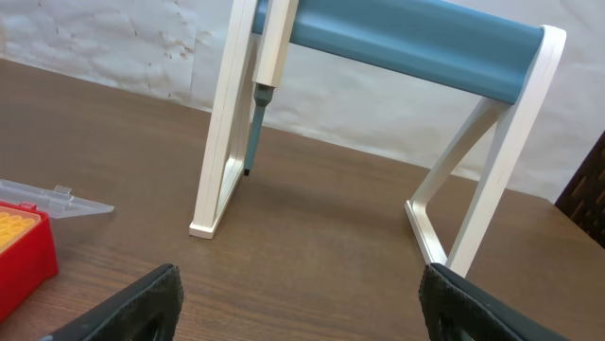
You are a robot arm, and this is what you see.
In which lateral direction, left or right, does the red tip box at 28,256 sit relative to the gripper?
Left.
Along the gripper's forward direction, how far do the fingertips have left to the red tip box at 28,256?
93 millimeters forward.
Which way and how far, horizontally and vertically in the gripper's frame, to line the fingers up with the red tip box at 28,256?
203 millimeters left; 88 millimeters down.
